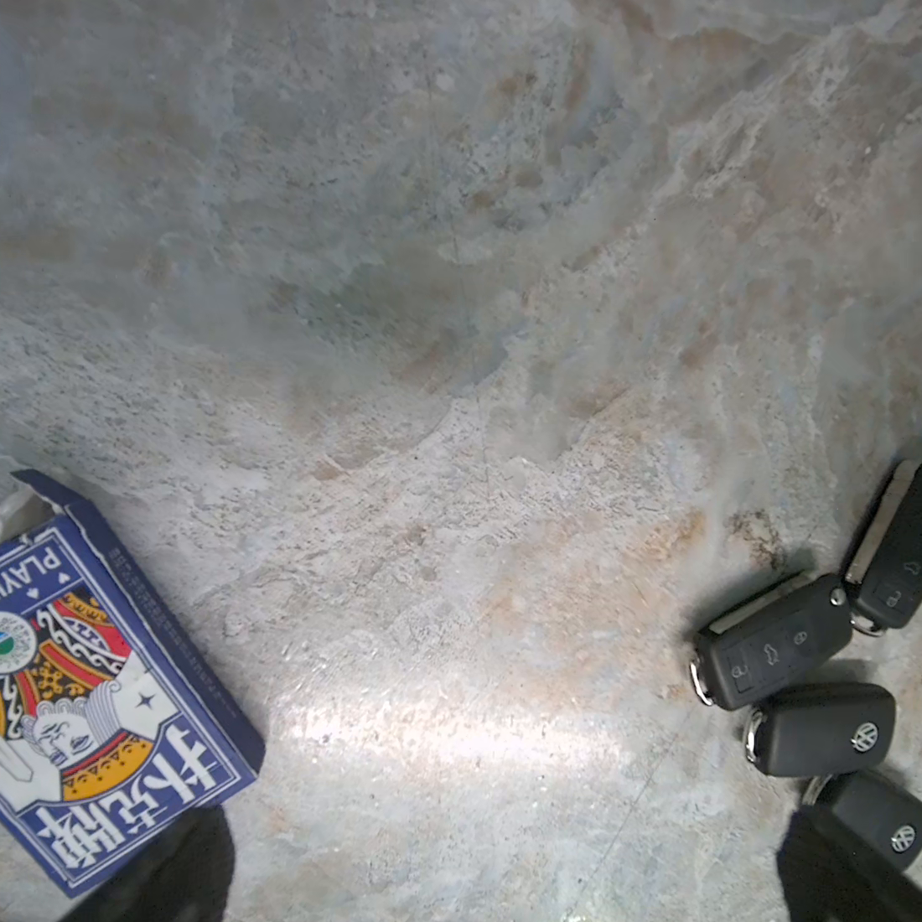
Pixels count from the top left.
Quick check: width of the black car key at (787, 630) in mm?
Answer:
33 mm
Is the blue playing-card box or is the black car key at (787, 630) the farther one from the camera?
Answer:
the black car key
I need the length of the black car key at (787, 630). Answer in mm.
Answer:
66 mm
